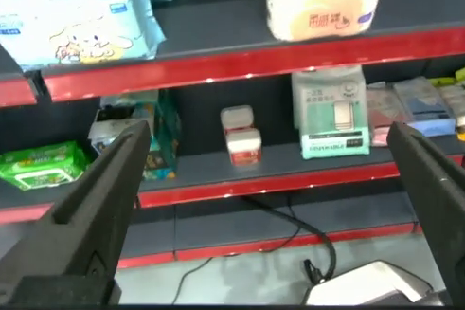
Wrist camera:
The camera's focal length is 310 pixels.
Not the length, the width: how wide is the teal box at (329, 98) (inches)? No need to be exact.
7 in
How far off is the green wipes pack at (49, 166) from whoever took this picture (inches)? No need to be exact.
28 in
